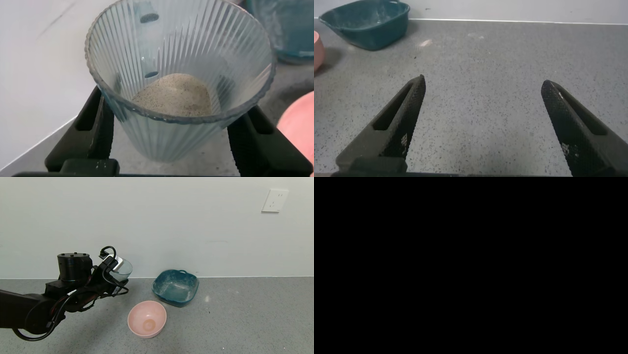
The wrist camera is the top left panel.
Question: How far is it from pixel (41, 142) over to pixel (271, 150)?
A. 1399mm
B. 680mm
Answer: B. 680mm

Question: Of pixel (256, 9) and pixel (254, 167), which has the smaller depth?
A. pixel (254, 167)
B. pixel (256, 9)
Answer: A. pixel (254, 167)

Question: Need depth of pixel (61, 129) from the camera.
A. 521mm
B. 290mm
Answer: A. 521mm

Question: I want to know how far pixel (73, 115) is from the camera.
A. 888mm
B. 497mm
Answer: B. 497mm

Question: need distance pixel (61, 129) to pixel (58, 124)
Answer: 24mm

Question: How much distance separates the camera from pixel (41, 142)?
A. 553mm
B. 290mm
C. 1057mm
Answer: A. 553mm

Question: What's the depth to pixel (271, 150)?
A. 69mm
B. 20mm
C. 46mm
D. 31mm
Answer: A. 69mm

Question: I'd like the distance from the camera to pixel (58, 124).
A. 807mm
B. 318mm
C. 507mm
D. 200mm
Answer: C. 507mm

